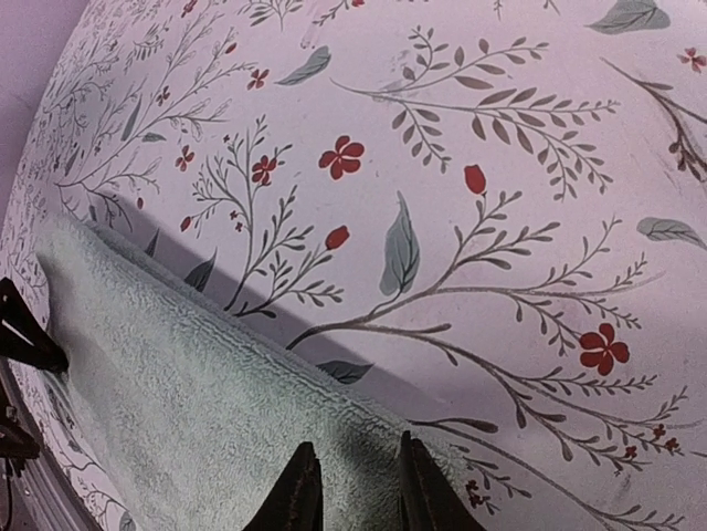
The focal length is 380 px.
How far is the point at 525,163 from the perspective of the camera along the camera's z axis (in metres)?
0.102

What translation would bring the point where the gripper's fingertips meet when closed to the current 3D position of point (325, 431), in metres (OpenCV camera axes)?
(-0.011, 0.002, 0.020)

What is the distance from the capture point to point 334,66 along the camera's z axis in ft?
0.452

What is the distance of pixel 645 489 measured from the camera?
2.83 inches

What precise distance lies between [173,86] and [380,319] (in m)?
0.185

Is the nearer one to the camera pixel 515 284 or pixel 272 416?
pixel 515 284

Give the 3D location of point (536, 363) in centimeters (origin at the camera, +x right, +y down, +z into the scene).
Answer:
(5.0, 2.8, 9.4)

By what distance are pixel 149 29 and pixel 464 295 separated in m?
0.303

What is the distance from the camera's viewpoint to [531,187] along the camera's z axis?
0.100 meters

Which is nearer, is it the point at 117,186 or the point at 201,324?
the point at 201,324

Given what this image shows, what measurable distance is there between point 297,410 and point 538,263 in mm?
88

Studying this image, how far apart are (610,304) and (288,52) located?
0.159m

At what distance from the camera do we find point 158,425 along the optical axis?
0.152 metres

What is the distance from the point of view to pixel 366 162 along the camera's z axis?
125 millimetres

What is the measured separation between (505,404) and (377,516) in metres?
0.056

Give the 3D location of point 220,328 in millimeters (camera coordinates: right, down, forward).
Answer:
(-52, 25, 138)

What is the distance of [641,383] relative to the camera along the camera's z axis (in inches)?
3.11

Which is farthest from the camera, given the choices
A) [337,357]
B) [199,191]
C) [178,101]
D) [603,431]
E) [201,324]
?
[178,101]

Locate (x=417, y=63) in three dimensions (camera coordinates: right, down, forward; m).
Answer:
(0.022, -0.072, 0.122)

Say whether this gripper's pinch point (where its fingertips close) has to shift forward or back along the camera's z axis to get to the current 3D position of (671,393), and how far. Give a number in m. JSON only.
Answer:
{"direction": "back", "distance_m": 0.019}

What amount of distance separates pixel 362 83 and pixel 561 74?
0.235 ft

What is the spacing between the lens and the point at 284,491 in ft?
0.223

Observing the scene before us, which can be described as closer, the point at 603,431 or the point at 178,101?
the point at 603,431

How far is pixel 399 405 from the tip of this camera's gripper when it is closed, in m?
0.022

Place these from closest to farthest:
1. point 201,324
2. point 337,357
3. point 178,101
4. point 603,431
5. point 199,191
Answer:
point 603,431 → point 337,357 → point 201,324 → point 199,191 → point 178,101

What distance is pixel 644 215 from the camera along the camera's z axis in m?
0.084

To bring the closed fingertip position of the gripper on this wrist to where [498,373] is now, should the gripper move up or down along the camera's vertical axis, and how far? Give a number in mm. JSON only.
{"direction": "up", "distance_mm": 21}
